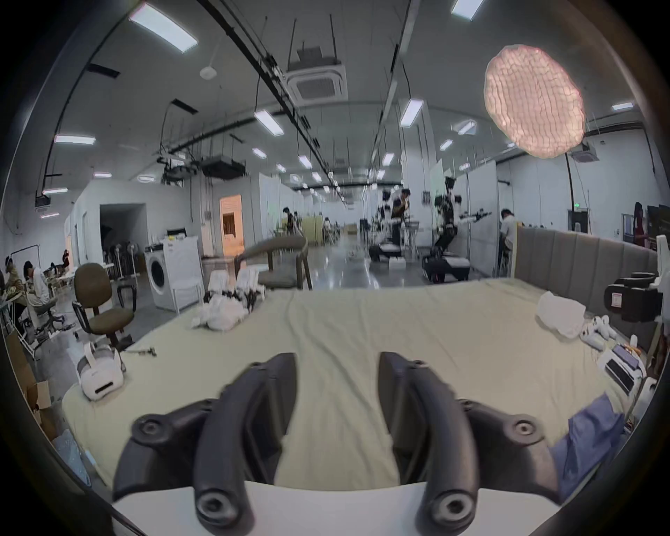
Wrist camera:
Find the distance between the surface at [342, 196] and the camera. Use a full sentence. The camera is separated from the surface at [342, 196] by 769 centimeters.
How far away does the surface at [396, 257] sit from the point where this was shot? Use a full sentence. Seen from the camera, the surface at [396, 257] lies at a depth of 384 centimeters.
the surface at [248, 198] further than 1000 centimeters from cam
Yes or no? No.
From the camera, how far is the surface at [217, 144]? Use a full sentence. The camera is separated from the surface at [217, 144] by 543 centimeters.
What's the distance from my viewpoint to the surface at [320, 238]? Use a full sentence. The depth of the surface at [320, 238] is 770 centimeters.
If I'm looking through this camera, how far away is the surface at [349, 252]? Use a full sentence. From where the picture was taken, the surface at [349, 252] is about 572 centimeters away.
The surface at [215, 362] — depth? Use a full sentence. Along the camera's viewing axis, the surface at [215, 362] is 47 centimeters out.
